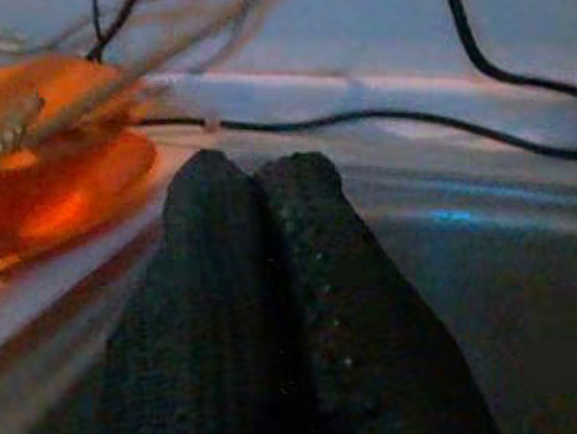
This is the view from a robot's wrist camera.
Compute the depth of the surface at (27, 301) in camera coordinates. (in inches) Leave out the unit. 11.1
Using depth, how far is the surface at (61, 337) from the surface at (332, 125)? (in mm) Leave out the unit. 241
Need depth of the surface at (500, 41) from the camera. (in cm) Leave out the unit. 39.3
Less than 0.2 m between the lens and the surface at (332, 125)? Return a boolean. false
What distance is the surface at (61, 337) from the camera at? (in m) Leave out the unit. 0.262
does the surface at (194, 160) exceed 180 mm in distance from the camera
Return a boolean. false
